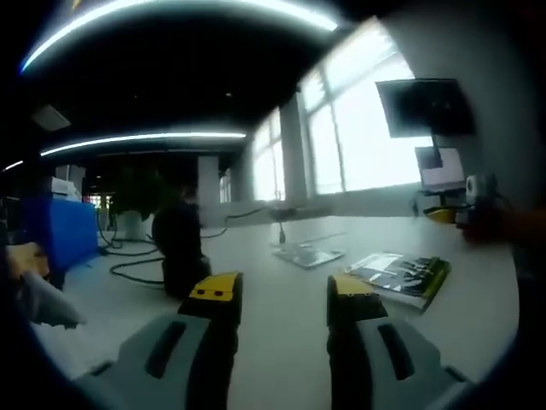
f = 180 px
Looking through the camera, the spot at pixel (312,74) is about 2.04 m away.
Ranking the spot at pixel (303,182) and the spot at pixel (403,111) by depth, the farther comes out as the spot at pixel (303,182).
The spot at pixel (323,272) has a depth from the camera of 0.33 m.
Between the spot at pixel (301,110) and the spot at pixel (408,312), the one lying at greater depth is the spot at pixel (301,110).
